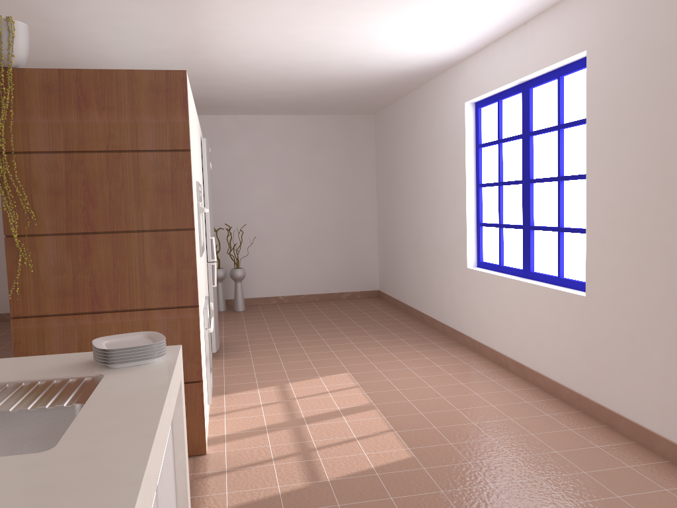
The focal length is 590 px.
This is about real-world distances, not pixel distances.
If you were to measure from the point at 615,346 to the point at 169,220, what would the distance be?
2.51 m

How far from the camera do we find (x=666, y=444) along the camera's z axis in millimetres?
2887

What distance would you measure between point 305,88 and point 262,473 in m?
4.21

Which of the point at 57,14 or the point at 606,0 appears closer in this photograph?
the point at 606,0

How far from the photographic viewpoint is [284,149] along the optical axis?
7747 mm

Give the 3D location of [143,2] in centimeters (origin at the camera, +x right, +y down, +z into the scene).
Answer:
(-112, -145, 338)

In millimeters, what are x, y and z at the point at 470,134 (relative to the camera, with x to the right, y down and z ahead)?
(1144, -1035, 5083)

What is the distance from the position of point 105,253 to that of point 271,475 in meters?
1.37

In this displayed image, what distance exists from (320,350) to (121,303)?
255 centimetres

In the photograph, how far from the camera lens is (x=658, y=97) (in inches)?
112

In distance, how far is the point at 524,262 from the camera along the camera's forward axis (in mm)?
4374

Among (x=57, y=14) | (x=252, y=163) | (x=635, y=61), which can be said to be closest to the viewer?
(x=635, y=61)

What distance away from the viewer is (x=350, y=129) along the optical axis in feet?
25.9

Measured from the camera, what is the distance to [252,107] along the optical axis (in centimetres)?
706

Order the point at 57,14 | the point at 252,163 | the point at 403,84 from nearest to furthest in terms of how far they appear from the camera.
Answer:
the point at 57,14
the point at 403,84
the point at 252,163

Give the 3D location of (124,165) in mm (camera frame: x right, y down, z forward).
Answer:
(-1066, -443, 2923)

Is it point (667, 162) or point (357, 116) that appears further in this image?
point (357, 116)

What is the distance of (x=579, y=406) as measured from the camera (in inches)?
141

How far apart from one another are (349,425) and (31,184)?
7.05 feet

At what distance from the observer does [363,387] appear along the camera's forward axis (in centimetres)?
416

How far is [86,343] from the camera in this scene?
295cm

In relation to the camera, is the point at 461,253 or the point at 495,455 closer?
the point at 495,455

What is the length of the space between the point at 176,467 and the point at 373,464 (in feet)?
3.78
